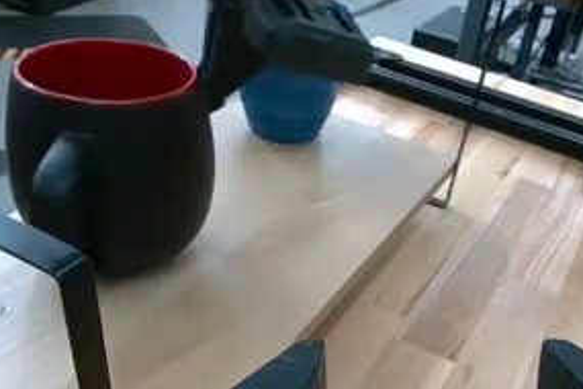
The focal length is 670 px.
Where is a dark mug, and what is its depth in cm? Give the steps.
Pixel: (105, 119)
Edge pixels: (9, 157), (213, 157)
Size in pixels = 213 − 9 = 204 px
Real size ≈ 9.7 cm
Depth = focal length × real size ÷ size in pixels = 670 × 9.7 ÷ 204 = 31.9 cm
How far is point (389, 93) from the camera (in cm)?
76.9
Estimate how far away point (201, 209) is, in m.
0.367
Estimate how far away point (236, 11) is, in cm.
32.7
